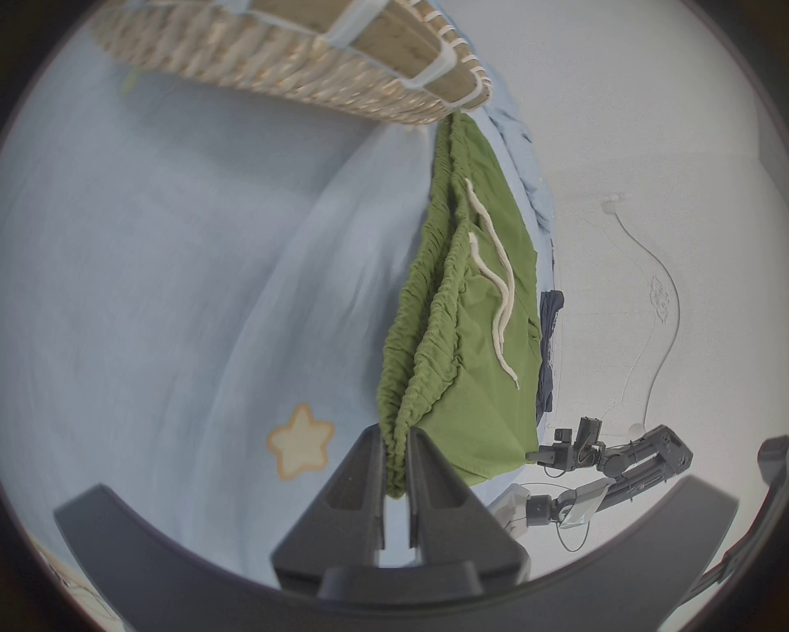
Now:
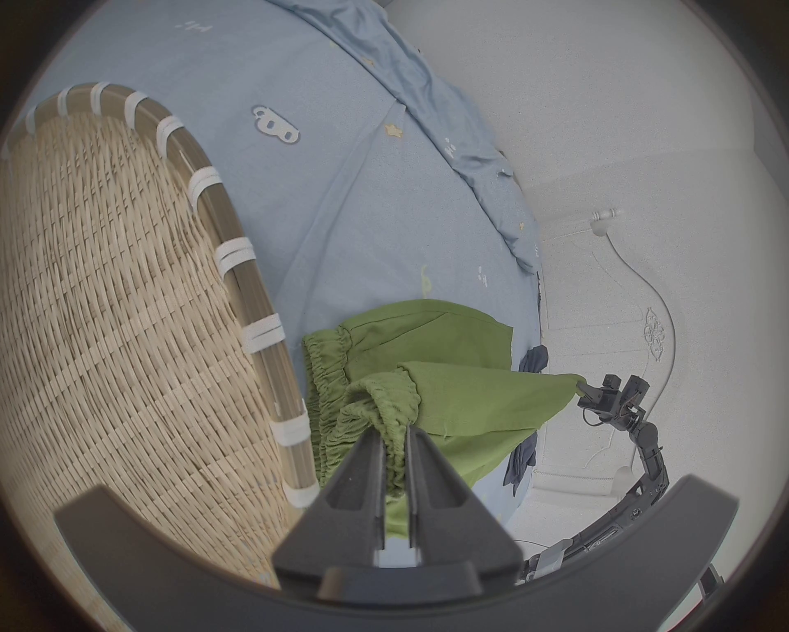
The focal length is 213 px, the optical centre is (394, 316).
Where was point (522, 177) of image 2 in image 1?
[540, 163]
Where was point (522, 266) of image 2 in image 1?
[539, 220]
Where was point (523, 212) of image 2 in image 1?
[541, 171]
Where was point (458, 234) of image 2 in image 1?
[494, 150]
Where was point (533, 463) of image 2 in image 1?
[549, 407]
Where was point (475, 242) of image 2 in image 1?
[505, 166]
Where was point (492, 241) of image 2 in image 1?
[516, 179]
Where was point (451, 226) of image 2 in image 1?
[490, 141]
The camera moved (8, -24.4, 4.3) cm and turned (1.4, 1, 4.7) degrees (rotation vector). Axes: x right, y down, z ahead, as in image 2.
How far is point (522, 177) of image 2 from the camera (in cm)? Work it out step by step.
Match in image 1: (540, 163)
Lens distortion: too large to triangulate
Depth by eye ≈ 125.7 cm
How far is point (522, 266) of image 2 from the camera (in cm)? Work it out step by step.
Match in image 1: (539, 220)
Lens distortion: too large to triangulate
Depth by eye ≈ 72.2 cm
